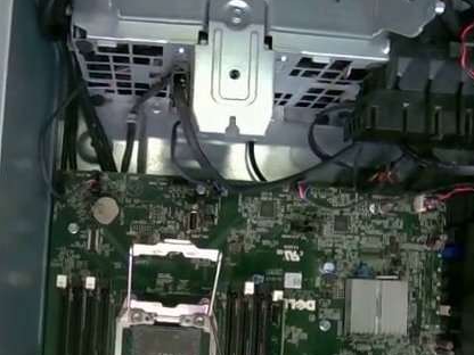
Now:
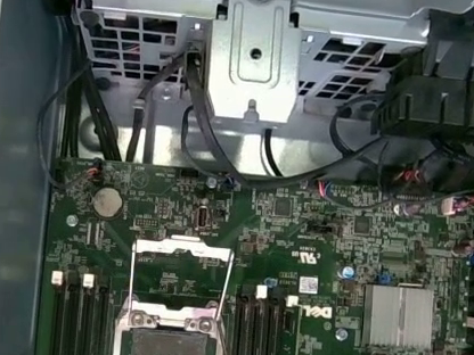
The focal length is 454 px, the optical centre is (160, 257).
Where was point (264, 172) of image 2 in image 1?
[249, 177]
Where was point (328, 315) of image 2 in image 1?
[312, 308]
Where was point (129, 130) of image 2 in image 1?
[123, 142]
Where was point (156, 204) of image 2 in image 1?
[150, 210]
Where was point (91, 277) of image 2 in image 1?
[93, 279]
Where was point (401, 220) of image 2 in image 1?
[377, 218]
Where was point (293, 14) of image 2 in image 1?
[267, 37]
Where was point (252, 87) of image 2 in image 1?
[232, 104]
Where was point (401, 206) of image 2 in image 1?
[376, 205]
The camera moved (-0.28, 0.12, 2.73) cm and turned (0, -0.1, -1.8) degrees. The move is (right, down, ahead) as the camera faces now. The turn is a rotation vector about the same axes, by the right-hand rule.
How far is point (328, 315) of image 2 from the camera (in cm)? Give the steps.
In image 1: (312, 308)
Lens distortion: small
Corrected for the turn = (312, 308) rotated by (0, 0.1, 1.8) degrees = (311, 313)
Disparity in x = 311 − 328 = -17 px
Pixels from centre = 311 − 160 = 151 px
Depth = (focal length × move right − pixels from centre × move ahead) ÷ disparity = (454 × (-0.28) − 151 × 2.73) ÷ (-17) = (-127.12 − 412.23) ÷ (-17) = -539.35 ÷ (-17) = 31.7 cm
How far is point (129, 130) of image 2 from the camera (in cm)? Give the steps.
In image 1: (123, 142)
Lens distortion: small
Corrected for the turn = (123, 142) rotated by (0, 0.1, 1.8) degrees = (127, 141)
Disparity in y = 141 − 130 = 11 px
Pixels from centre = 141 − 257 = -116 px
Depth = (focal length × move down − pixels from centre × move ahead) ÷ disparity = (454 × 0.12 − (-116) × 2.73) ÷ 11 = (54.48 − (-316.68)) ÷ 11 = 371.16 ÷ 11 = 33.7 cm
